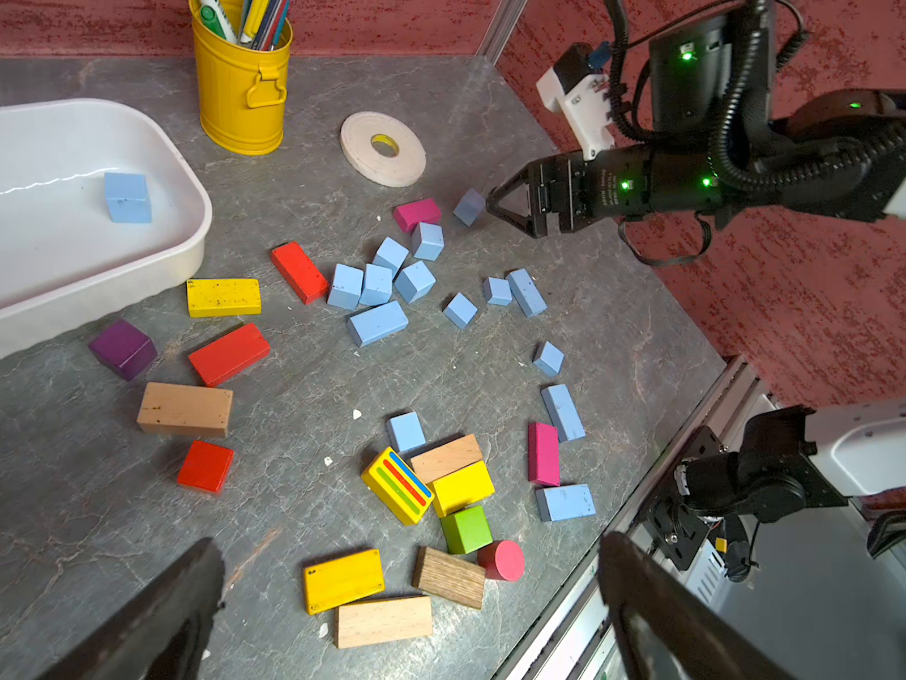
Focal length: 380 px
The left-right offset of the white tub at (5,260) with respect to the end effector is 33cm left.
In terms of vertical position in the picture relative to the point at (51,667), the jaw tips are further up.
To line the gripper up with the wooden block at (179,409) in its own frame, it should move 17cm left and 9cm down.
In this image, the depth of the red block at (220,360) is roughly 32cm.
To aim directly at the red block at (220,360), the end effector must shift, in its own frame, down.
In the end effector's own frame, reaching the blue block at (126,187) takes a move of 25cm left, 5cm up and 30cm forward.
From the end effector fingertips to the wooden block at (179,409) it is 26cm.
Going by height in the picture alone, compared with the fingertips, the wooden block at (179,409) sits higher.
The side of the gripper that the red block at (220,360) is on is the left.
